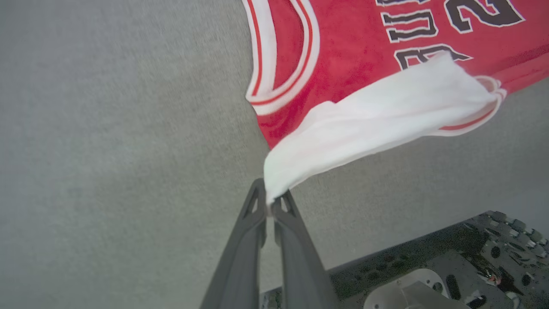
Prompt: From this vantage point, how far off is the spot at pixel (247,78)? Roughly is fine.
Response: Approx. 0.20 metres

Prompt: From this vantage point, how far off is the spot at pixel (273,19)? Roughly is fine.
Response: Approx. 0.19 metres

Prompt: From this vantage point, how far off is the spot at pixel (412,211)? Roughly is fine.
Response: Approx. 0.20 metres

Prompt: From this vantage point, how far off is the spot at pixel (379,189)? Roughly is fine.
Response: Approx. 0.20 metres

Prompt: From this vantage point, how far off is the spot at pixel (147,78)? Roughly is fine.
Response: Approx. 0.21 metres

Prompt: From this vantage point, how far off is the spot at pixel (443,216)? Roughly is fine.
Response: Approx. 0.20 metres

